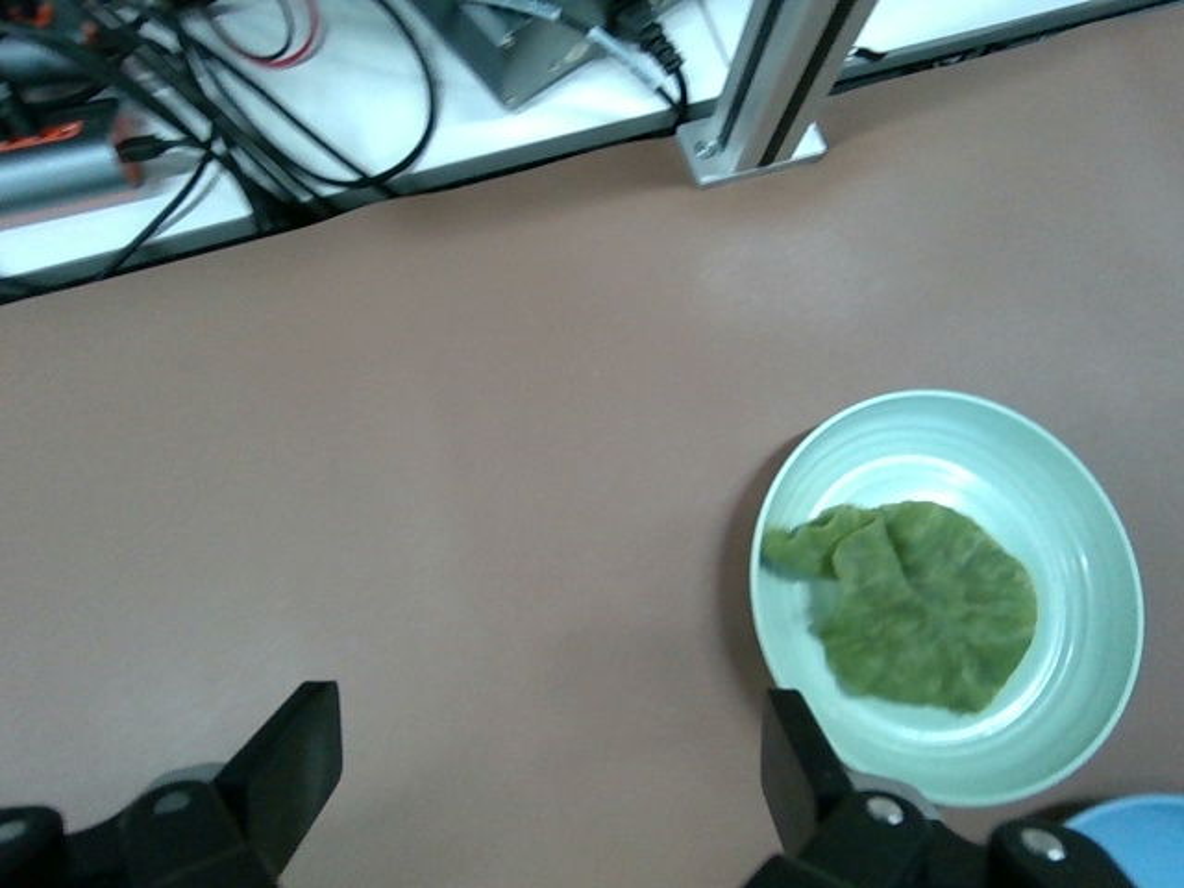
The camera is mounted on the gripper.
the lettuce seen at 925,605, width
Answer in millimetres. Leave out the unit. 116
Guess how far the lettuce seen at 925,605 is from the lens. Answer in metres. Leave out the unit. 0.355
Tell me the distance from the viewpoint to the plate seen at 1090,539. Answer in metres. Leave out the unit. 0.367
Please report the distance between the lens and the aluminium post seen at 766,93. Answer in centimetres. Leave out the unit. 35.0
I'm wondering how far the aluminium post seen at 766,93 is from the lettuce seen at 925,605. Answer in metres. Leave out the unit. 0.265
